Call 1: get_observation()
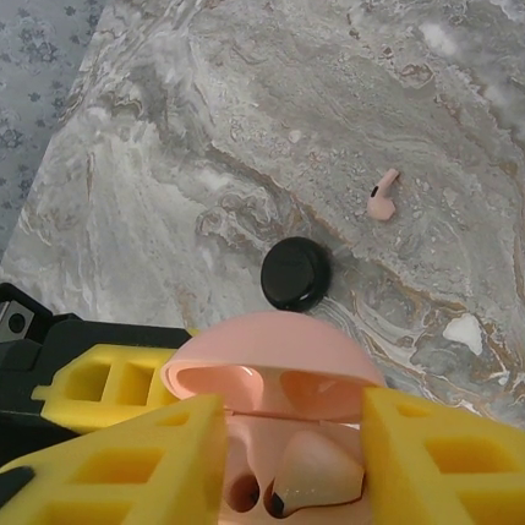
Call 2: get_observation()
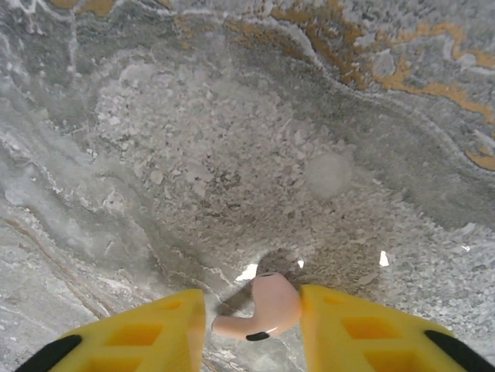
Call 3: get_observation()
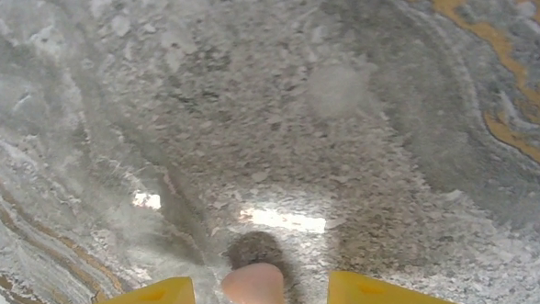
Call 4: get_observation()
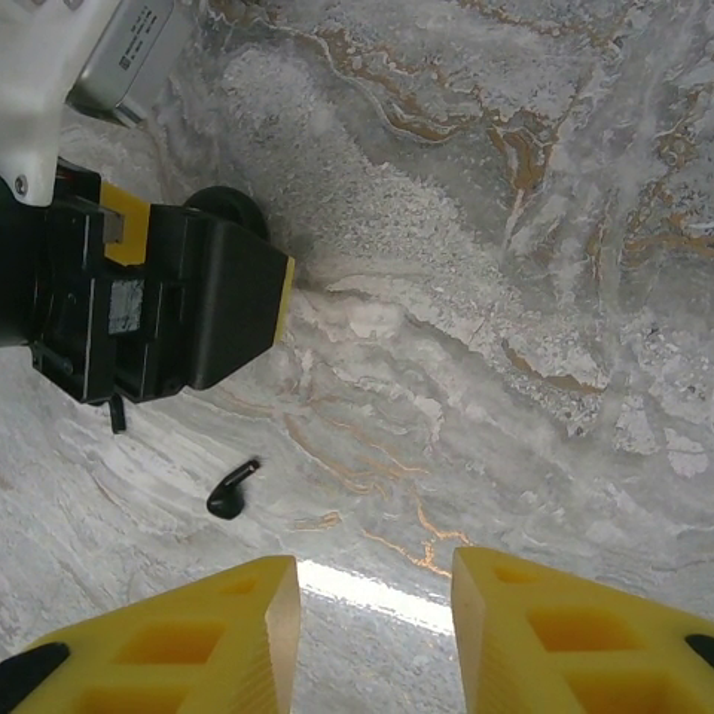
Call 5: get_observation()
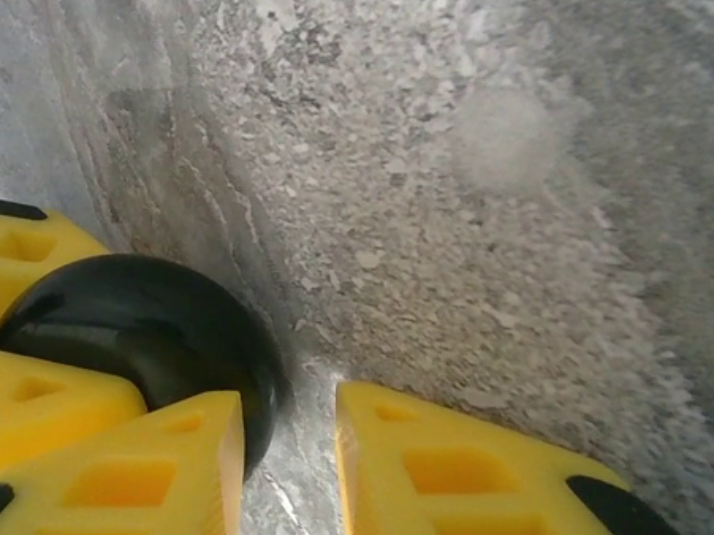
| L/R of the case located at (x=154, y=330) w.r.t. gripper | Left |
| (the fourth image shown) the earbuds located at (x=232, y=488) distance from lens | 27.3 centimetres |
